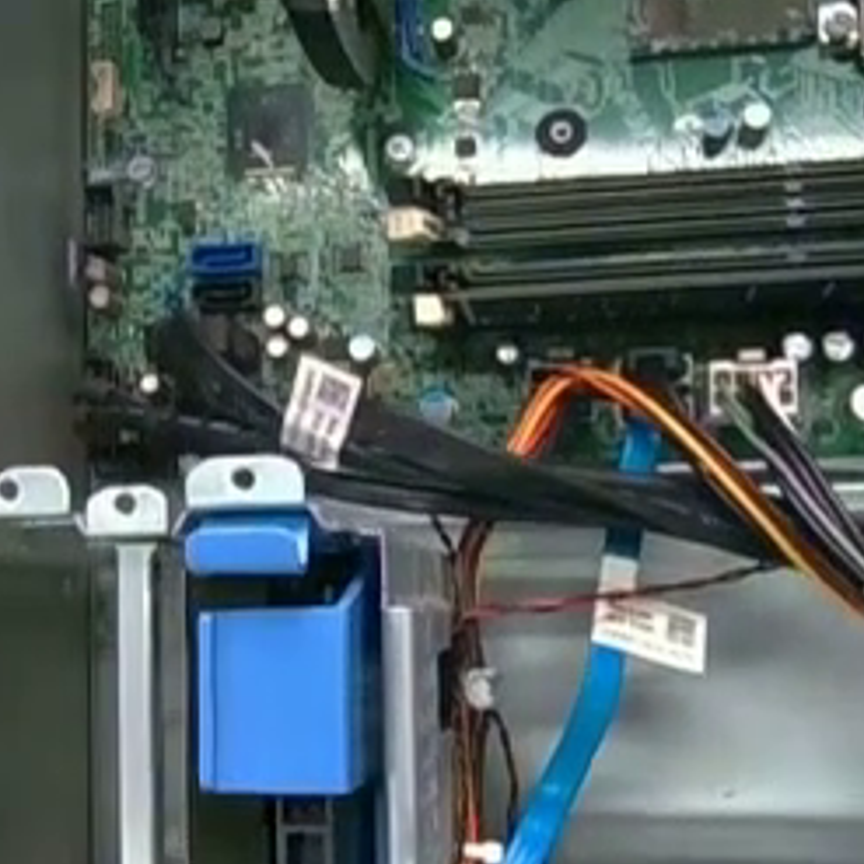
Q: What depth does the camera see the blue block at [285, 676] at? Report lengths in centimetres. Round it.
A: 20 centimetres
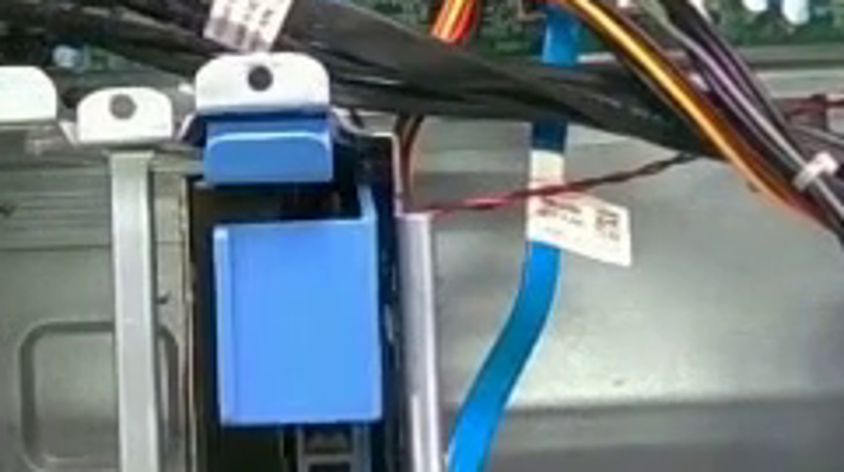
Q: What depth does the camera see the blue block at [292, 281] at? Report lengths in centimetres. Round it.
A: 18 centimetres
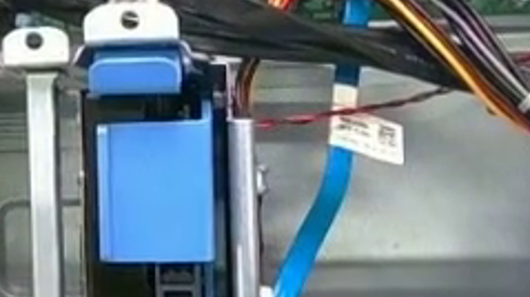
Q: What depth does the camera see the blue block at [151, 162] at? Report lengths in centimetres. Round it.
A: 16 centimetres
